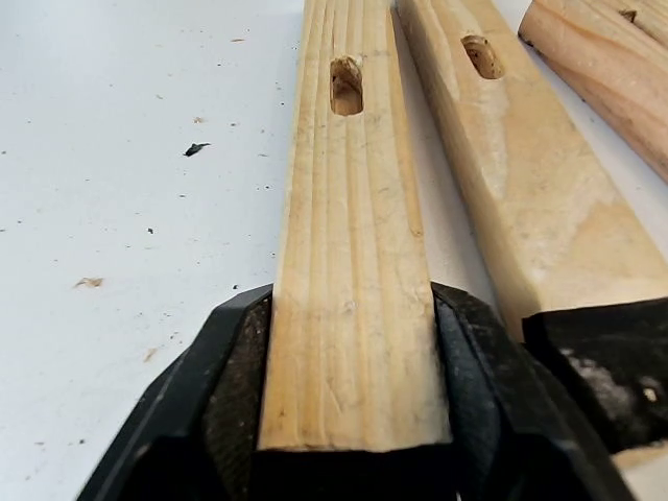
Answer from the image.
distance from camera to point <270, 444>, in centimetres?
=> About 6.7 cm
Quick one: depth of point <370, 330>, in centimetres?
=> About 7.6 cm
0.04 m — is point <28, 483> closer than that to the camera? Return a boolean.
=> False
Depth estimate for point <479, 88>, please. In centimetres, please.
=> About 12.2 cm
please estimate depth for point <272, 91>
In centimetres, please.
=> About 16.3 cm
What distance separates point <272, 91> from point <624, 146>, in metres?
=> About 0.173 m
